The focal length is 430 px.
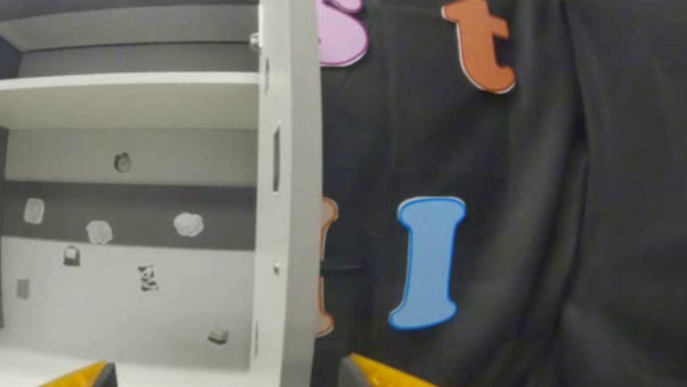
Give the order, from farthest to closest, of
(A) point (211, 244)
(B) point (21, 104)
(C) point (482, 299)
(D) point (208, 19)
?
(C) point (482, 299) > (A) point (211, 244) > (D) point (208, 19) > (B) point (21, 104)

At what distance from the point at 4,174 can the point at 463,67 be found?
93.8cm

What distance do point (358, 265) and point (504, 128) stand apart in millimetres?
451

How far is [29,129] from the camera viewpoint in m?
0.589

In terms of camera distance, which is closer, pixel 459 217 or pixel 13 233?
pixel 13 233

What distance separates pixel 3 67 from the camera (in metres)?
0.518

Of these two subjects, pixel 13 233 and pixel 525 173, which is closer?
pixel 13 233

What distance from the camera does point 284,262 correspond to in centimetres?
19.4

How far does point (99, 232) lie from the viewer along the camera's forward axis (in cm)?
62.9

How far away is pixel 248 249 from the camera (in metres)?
0.689

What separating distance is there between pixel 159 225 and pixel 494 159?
66.9 cm

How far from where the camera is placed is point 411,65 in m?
0.819

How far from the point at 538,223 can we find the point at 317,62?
789mm

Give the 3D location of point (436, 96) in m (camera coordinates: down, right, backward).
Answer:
(-0.215, 0.195, -0.819)

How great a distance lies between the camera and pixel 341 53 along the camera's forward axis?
0.792 metres

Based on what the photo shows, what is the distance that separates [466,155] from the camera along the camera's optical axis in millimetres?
829

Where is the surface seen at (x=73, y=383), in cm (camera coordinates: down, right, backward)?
(7.4, -8.5, -10.5)

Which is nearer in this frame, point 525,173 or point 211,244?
point 211,244

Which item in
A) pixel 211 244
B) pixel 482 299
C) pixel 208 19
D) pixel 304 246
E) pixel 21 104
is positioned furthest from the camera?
pixel 482 299

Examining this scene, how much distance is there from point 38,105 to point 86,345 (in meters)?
0.491

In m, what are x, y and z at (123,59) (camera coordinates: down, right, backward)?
(-0.269, -0.368, -0.620)

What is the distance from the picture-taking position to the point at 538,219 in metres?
0.837

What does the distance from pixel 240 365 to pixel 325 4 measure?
31.84 inches
